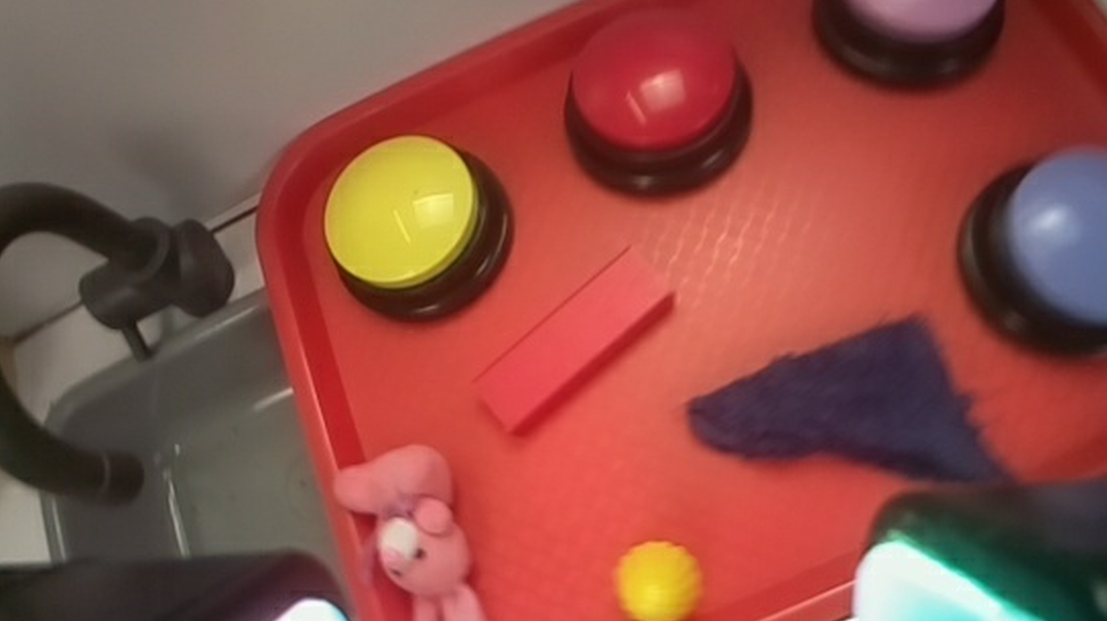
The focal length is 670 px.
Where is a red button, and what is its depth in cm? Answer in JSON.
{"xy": [655, 78], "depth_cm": 29.1}
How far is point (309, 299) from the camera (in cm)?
31.6
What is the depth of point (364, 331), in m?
0.311
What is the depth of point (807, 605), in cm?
24.6
